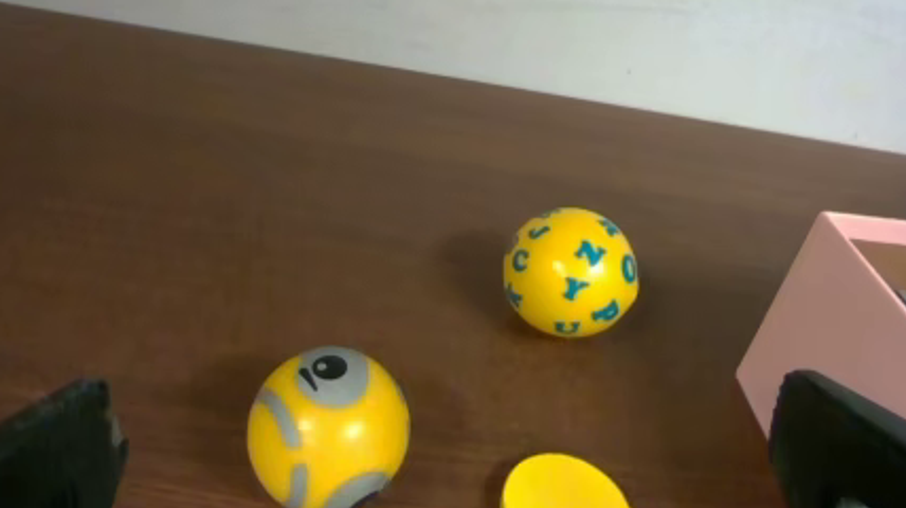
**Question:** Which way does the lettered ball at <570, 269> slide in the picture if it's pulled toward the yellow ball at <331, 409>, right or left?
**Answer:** left

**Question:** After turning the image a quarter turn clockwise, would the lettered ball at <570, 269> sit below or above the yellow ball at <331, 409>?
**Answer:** below

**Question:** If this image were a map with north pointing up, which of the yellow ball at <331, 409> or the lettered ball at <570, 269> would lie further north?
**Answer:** the lettered ball

